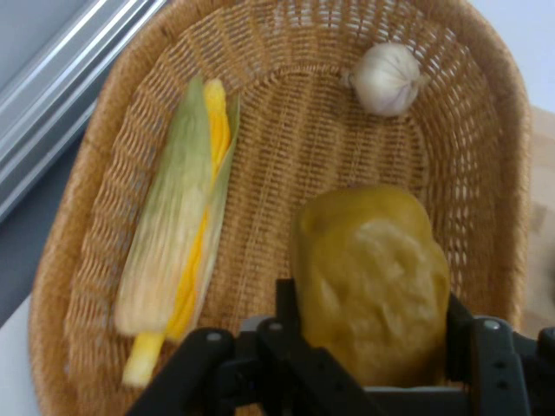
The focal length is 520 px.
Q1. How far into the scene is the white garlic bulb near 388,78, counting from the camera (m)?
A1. 0.340

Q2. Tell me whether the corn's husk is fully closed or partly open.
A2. The husk is partly open, showing a strip of yellow inside.

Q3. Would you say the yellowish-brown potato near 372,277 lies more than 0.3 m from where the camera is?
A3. No

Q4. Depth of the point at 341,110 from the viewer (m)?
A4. 0.384

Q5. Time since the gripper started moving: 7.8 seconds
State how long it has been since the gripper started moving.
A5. It has been 7.8 seconds since the gripper started moving.

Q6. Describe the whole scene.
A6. A woven basket seen from above holds a corn cob in its husk on the left and a pale bulb at the upper right. A yellowish-brown, lumpy item sits between the black gripper's fingers in the lower part of the view. Metal rails run past the basket at the upper left.

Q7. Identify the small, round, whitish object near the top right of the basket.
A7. It is a garlic bulb.

